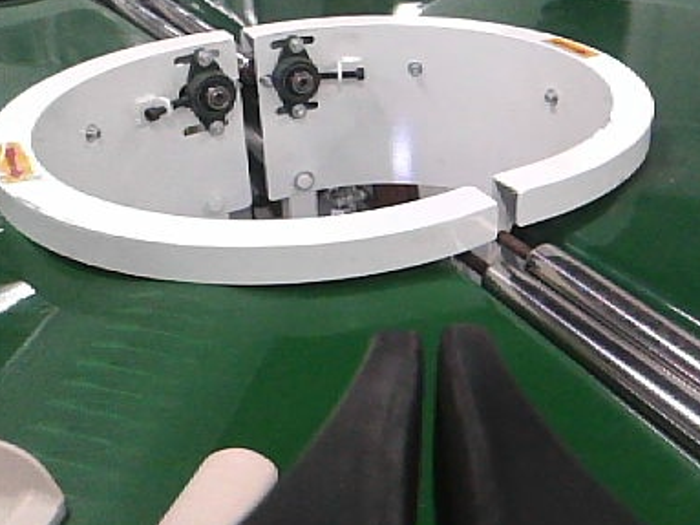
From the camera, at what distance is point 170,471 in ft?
1.671

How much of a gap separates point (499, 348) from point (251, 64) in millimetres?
645

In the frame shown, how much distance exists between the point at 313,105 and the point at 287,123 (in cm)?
4.0

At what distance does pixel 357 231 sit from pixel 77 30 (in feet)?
2.590

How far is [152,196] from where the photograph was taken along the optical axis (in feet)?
3.479

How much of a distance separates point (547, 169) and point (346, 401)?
0.653 metres

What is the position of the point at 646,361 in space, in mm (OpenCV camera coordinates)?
(188, 63, 569)

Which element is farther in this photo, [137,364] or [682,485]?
[137,364]

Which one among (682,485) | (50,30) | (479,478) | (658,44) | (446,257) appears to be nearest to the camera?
(479,478)

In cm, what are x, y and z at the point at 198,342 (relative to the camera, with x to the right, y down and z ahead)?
(-9.7, 5.2, 60.6)

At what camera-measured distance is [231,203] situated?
117.3 centimetres

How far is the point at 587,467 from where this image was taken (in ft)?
1.607

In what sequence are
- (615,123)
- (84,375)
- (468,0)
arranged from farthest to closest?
1. (468,0)
2. (615,123)
3. (84,375)

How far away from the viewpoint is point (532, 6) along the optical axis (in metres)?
1.329

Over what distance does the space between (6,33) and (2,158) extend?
0.554 meters

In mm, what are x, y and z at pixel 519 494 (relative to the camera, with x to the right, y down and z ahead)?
(15, 20, 79)

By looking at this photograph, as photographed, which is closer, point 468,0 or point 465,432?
point 465,432

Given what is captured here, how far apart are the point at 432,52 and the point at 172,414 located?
70.3cm

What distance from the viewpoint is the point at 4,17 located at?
1335 mm

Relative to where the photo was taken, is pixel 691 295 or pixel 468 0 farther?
pixel 468 0

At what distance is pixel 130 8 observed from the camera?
1367mm

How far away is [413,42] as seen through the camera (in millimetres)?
1126

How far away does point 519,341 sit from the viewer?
1.940 feet
